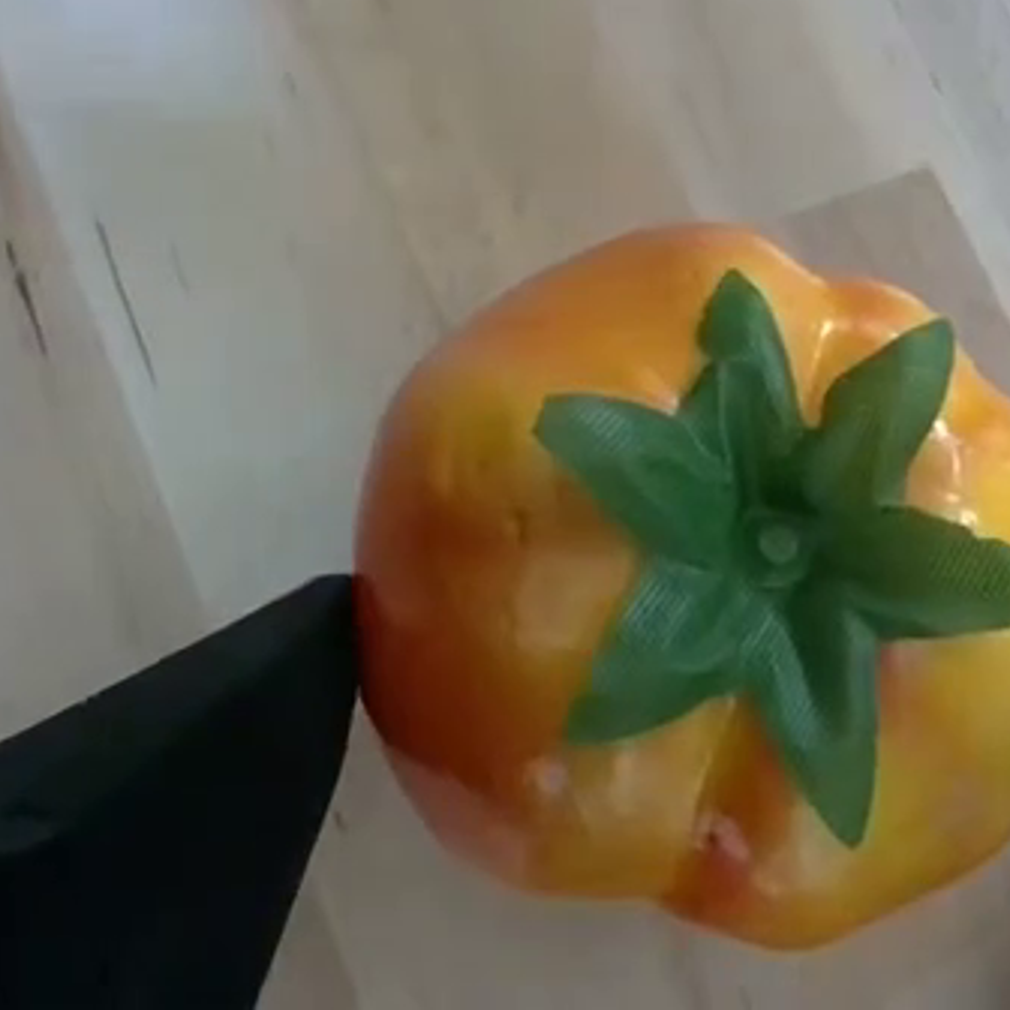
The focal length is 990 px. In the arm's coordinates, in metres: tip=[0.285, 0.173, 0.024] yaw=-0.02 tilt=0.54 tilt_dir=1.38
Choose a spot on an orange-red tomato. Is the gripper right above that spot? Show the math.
Orange-red tomato: at (716, 578)
Where the gripper would land: (732, 630)
Offset right in the image ≈ -0.006 m
Offset up in the image ≈ 0.005 m
Image right, in the arm's axes = (cos(yaw), sin(yaw)) = (cos(-0.02), sin(-0.02)) = (1.000, -0.020)
Image up, in the arm's axes = (-sin(yaw), cos(yaw)) = (0.020, 1.000)
Move = offset right · image right + offset up · image up = -0.006 · (1.000, -0.020) + 0.005 · (0.020, 1.000) = (-0.006, 0.005) m
New position = tip + move = (0.285, 0.173) + (-0.006, 0.005) = (0.279, 0.178) m
Distance to move = √((-0.006)² + 0.005²) = 0.008 m
Lined up (within 0.02 m)? 0.008 < 0.02, so yes
